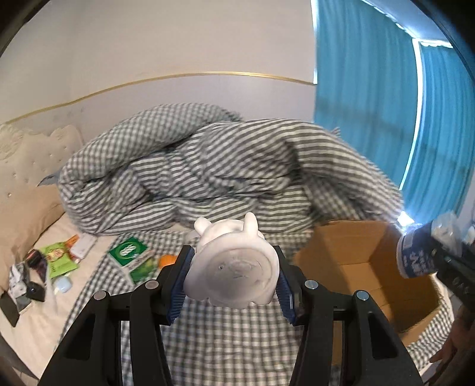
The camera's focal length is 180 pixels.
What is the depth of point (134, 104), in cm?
110.4
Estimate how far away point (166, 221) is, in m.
0.547
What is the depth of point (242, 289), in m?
0.093
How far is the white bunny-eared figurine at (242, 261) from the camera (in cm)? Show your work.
Real span: about 4.5 cm
Endpoints: (195, 252), (279, 268)
Apparent span = sqrt((279 - 195)^2 + (268 - 252)^2) = 86 px
Depth = focal length * real span / apparent span = 180 * 4.5 / 86 = 9.4 cm
